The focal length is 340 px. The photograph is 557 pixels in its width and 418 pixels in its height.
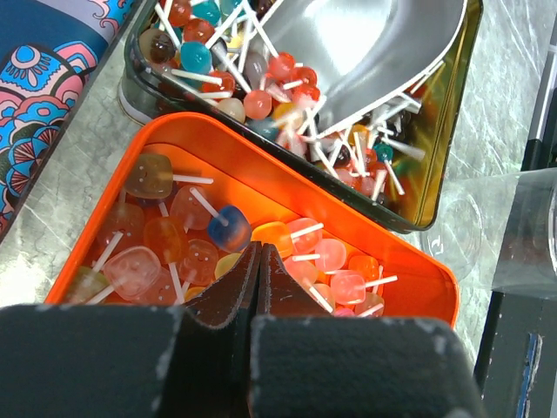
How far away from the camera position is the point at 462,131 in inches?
11.66

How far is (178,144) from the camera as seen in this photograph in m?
0.16

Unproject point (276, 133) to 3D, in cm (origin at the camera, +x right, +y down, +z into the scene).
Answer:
(0.0, -3.9, 17.0)

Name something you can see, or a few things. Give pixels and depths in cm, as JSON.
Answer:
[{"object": "candies", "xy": [261, 100], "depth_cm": 16.4}]

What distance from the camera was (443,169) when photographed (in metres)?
0.19

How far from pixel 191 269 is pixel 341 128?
0.354ft

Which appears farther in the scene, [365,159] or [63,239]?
[365,159]

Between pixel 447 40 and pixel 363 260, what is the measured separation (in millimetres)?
132

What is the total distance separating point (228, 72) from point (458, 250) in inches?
9.28

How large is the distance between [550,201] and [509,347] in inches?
7.15

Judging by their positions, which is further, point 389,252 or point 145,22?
point 389,252

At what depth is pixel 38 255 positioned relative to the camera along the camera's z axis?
0.471 feet

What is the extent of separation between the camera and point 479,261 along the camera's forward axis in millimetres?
256

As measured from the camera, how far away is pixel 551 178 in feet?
0.69

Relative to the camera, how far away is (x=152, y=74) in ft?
0.43

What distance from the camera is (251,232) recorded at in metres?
0.18

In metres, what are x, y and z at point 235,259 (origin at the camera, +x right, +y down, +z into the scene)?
(-0.022, 0.025, 0.176)

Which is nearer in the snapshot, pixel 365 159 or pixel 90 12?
pixel 90 12
